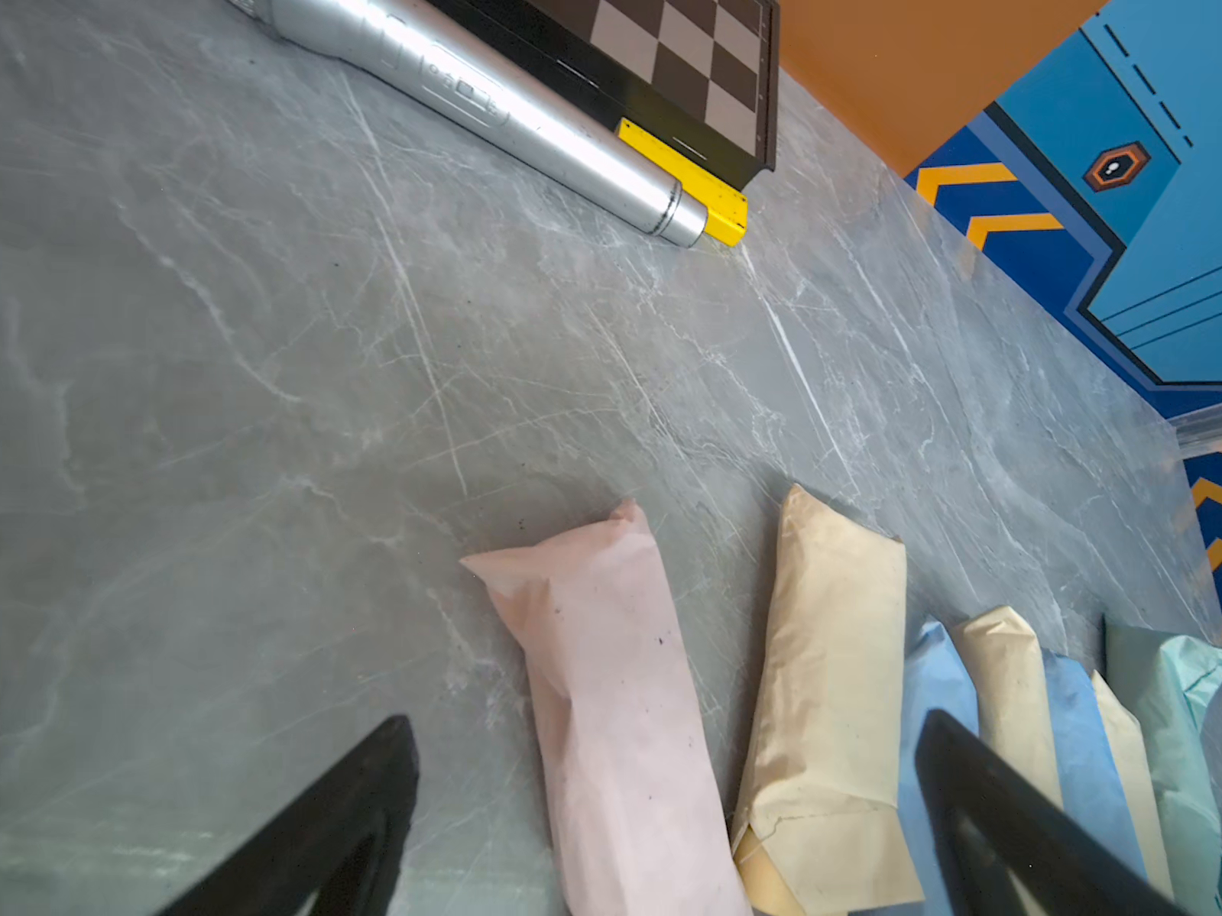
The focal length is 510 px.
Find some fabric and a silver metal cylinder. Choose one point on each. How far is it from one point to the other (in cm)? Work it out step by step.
Fabric: pixel (582, 597), depth ≈ 17.4 cm
Silver metal cylinder: pixel (399, 40), depth ≈ 21.2 cm
Difference in the image plane ≈ 22.1 cm
Depth difference = 21.2 - 17.4 = 3.8 cm
Distance = √(difference in the image plane² + depth difference²) = √(22.1² + 3.8²) = 22.4 cm
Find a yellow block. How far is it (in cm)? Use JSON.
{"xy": [724, 202], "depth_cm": 31.8}
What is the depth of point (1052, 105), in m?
0.443
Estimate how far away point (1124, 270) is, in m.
0.558
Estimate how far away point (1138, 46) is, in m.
0.398
